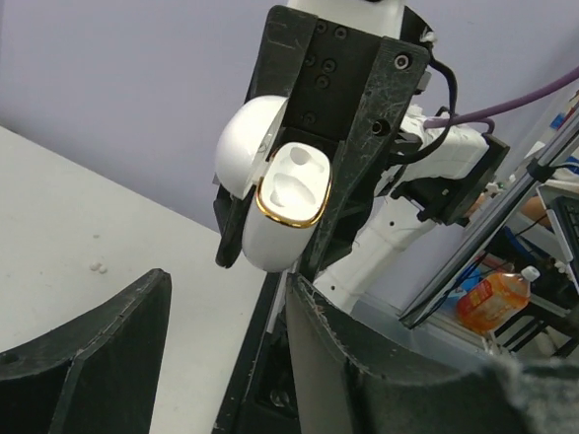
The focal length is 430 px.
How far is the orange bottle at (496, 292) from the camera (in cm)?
97.5
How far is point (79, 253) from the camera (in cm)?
73.0
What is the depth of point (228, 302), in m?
0.778
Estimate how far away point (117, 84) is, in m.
0.865
